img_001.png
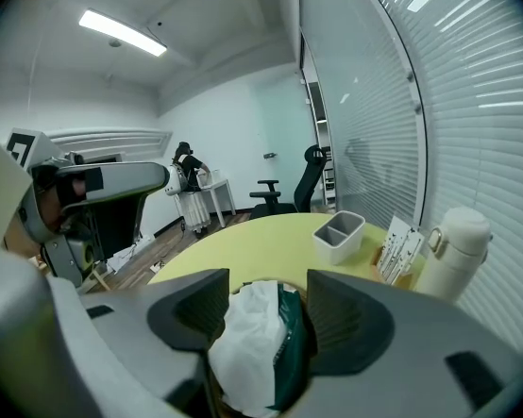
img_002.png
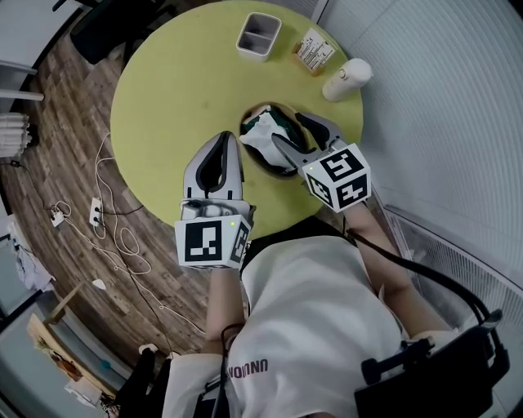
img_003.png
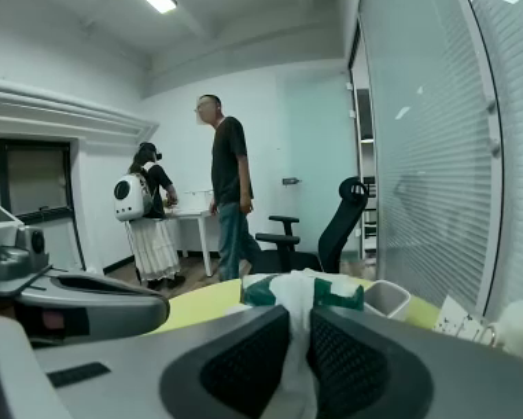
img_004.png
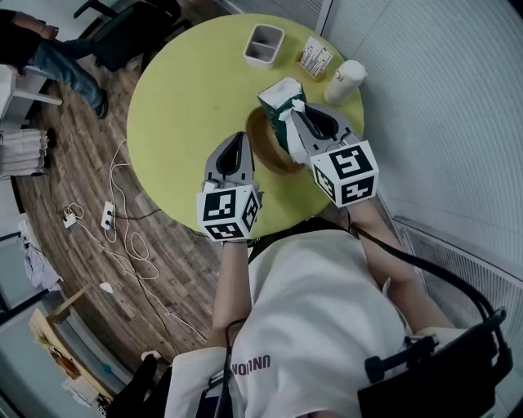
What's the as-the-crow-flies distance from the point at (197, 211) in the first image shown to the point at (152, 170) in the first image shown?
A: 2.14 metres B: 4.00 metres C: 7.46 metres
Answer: A
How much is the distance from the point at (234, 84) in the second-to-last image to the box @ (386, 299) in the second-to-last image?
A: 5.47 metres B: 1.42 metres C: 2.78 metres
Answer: C
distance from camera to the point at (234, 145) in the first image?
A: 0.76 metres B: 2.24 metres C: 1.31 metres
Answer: B
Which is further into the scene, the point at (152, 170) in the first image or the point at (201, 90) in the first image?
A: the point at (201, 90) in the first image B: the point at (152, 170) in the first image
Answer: A
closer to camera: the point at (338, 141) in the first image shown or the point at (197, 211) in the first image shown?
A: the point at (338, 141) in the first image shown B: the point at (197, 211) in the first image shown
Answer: A
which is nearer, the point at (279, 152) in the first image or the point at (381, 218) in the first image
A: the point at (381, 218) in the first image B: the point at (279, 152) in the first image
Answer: A
